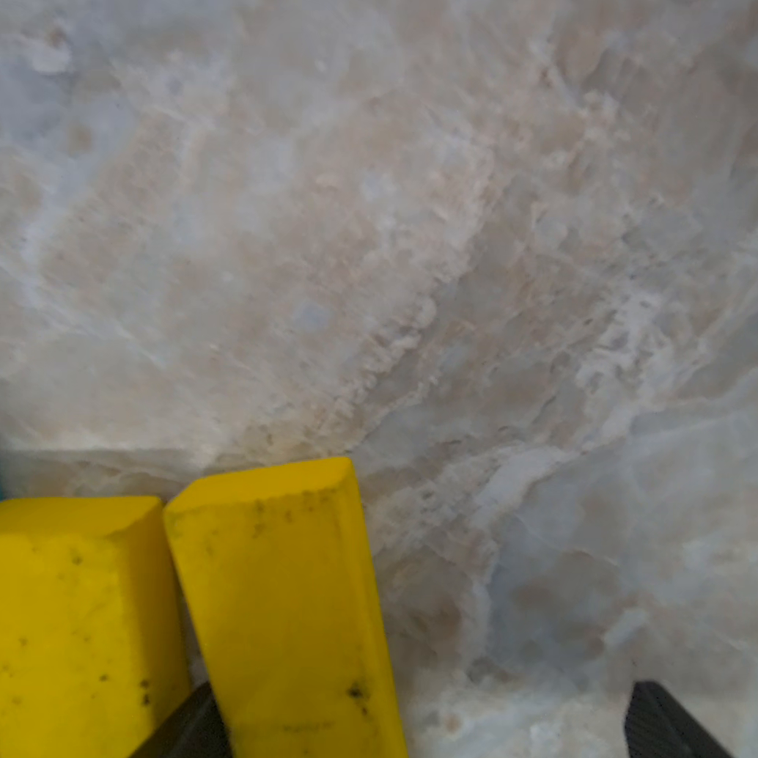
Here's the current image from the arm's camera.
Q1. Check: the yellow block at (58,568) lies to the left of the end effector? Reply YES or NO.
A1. YES

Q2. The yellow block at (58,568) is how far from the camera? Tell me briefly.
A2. Somewhere near 3.2 inches.

